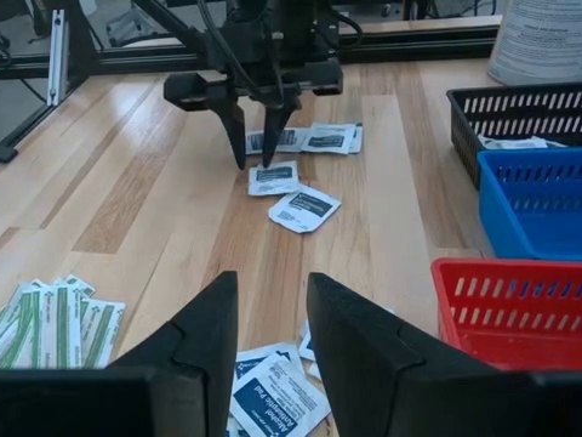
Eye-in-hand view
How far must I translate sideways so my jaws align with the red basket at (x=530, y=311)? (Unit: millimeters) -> Close to 167mm right.
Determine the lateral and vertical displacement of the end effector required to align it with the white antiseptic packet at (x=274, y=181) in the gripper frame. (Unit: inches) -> Shift 1.1in right and 1.9in down.
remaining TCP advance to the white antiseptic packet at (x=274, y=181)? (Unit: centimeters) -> It's 29.0cm.
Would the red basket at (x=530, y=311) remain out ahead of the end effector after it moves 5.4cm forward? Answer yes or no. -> yes
